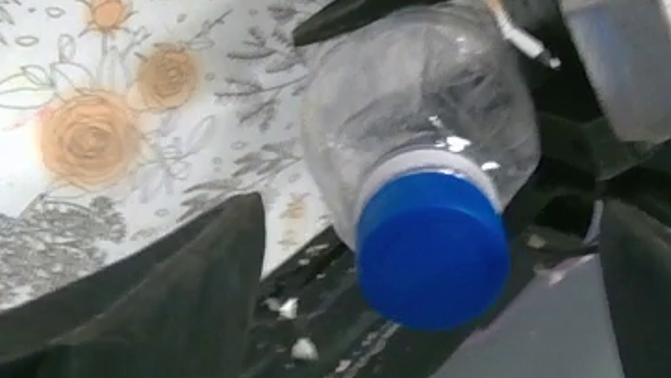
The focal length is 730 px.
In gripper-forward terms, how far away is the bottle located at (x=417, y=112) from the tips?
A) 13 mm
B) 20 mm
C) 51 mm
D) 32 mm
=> D) 32 mm
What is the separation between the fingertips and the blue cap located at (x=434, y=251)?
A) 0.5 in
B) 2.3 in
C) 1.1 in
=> A) 0.5 in
